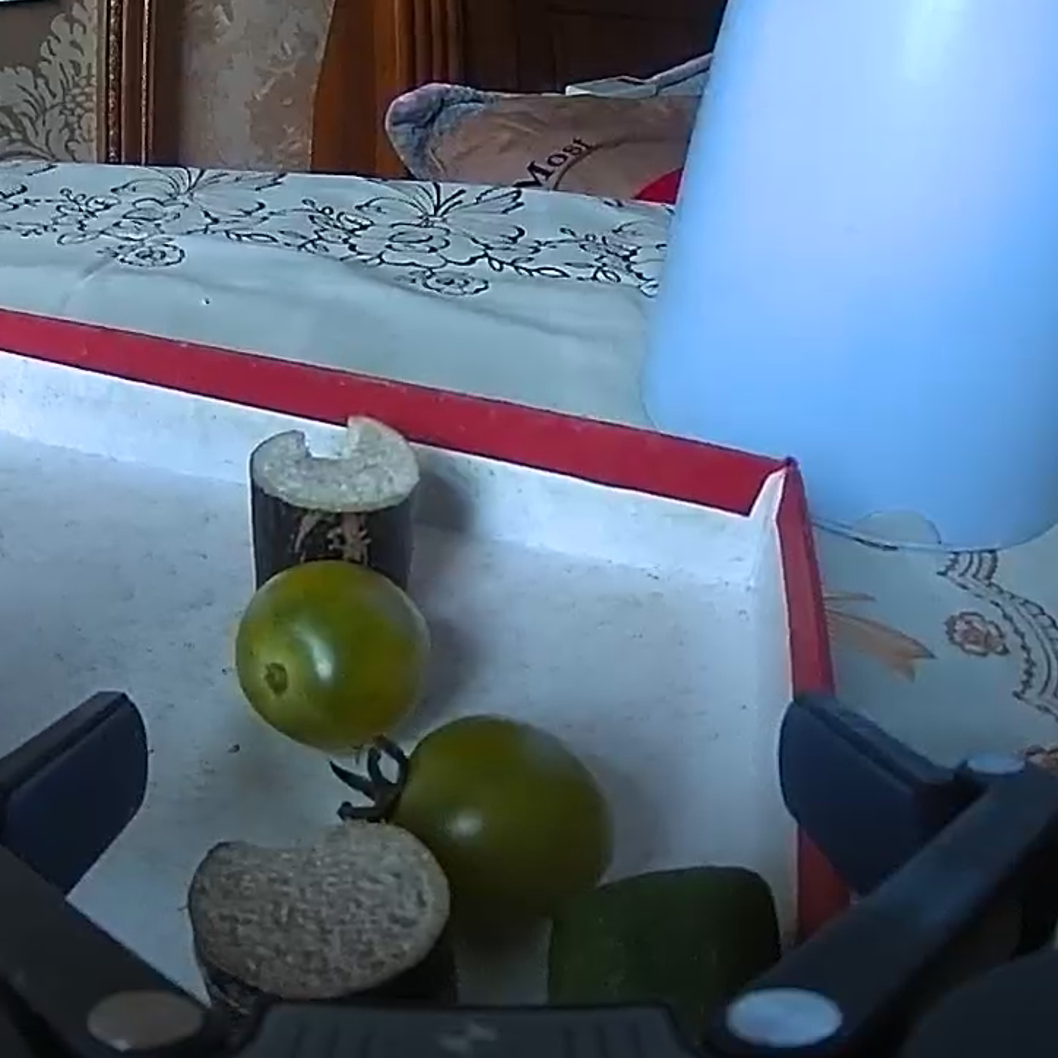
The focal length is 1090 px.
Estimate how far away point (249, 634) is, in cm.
18.4
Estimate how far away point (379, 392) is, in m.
0.26
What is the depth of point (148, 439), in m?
0.27
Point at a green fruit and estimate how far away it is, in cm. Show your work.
Pixel: (330, 640)
Edges: (246, 611), (417, 696)
Apparent size = √((417 − 246)² + (696 − 611)²) = 191 px
Actual size ≈ 3.3 cm
Distance from the camera = focal length × actual size / apparent size = 1090 × 3.3 / 191 = 18.8 cm
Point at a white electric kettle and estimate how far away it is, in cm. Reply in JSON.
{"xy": [906, 284], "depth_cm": 26.7}
